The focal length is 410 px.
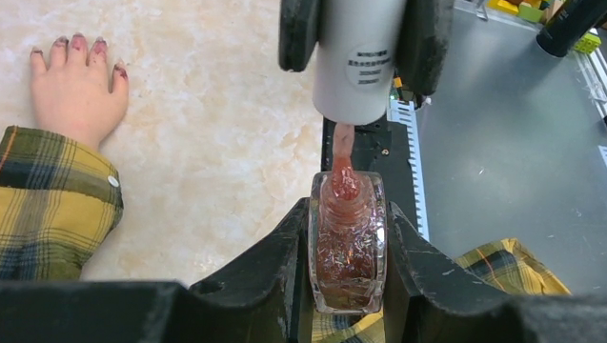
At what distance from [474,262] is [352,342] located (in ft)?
0.708

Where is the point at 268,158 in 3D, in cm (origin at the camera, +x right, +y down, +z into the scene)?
(-4.0, -1.5, 49.3)

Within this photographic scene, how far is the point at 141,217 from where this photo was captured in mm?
424

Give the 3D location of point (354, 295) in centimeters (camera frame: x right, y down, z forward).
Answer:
(1.4, 3.3, 11.0)

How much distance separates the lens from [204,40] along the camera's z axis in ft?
1.873

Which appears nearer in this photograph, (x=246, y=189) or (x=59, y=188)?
(x=59, y=188)

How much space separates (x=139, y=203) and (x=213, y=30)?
277 mm

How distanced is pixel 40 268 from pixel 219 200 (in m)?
0.168

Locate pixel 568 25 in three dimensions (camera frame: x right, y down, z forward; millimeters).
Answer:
(496, -274, 711)

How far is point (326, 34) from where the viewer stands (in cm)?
7.3

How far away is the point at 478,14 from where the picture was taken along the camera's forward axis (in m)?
0.772

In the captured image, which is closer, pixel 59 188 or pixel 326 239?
pixel 326 239

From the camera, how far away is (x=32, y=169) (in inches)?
14.28

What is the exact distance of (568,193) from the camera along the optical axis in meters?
0.568

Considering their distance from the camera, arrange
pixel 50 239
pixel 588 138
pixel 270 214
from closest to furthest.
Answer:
pixel 50 239 < pixel 270 214 < pixel 588 138

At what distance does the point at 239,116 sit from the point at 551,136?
493 mm

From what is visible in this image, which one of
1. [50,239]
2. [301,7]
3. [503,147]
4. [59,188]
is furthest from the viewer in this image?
[503,147]

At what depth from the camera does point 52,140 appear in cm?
37.9

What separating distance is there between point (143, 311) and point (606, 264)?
647 mm

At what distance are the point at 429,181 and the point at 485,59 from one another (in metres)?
0.319

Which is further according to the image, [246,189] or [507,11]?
[507,11]

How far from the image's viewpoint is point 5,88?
467 millimetres

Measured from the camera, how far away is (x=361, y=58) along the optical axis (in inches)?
2.88
